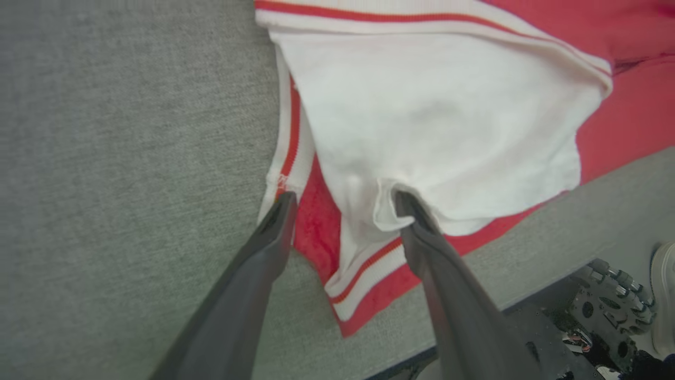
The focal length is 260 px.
What distance is the spot at (152, 334) from the camera at in mm?
95 mm.
Which is closer to where the photo was taken from, the spot at (258, 256) or the spot at (521, 230)?
The spot at (258, 256).
Can you tell how far the spot at (71, 54) is from the camera in mm?
90 mm.
What distance is there between the spot at (71, 54) and the spot at (152, 334) in mm?
110 mm.
Find the distance between the spot at (589, 65) and the camera. In mm, please.
109 mm.
